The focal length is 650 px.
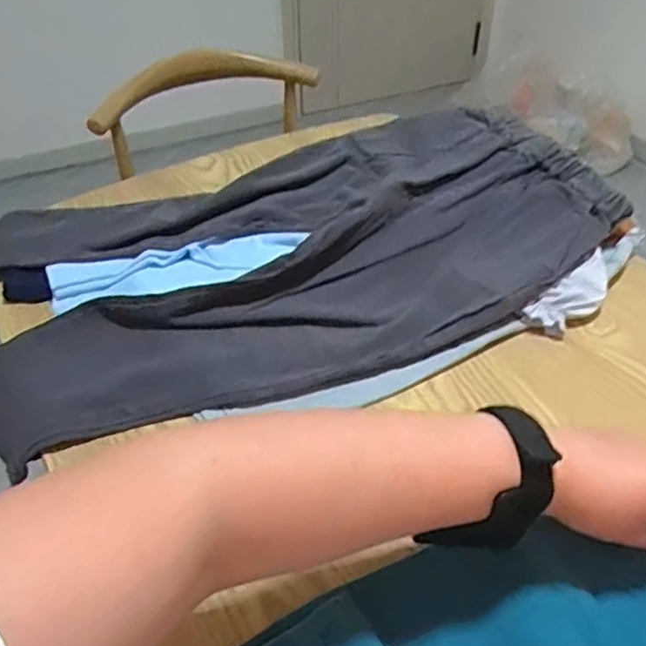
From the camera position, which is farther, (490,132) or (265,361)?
(490,132)

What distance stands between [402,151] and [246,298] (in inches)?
12.22

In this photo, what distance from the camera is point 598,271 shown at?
2.045 feet

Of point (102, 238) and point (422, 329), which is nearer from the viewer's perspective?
point (422, 329)

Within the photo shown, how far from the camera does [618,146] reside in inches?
92.04

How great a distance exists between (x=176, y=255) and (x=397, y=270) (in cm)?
22.2

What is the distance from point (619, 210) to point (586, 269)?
83 mm

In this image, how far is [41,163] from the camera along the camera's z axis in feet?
7.041

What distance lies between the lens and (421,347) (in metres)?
0.561

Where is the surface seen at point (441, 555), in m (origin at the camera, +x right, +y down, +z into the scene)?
(0.074, 0.144, 0.404)

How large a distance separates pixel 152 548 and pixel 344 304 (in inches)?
14.95

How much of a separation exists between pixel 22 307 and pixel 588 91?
86.33 inches

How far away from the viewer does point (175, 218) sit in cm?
69.2

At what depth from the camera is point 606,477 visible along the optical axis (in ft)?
1.181

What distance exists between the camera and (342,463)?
0.964 ft

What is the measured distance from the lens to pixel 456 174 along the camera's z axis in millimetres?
707

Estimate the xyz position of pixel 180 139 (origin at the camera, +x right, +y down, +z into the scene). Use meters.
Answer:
(-0.487, -0.626, 2.208)

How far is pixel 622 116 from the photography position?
2269mm

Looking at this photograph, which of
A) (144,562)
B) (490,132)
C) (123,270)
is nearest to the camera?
(144,562)

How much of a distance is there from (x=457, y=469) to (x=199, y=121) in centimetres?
203.6

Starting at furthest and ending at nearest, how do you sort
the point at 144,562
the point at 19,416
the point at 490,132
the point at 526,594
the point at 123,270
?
the point at 490,132, the point at 123,270, the point at 19,416, the point at 526,594, the point at 144,562

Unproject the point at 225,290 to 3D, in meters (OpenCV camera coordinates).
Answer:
(-0.087, -0.029, 0.576)
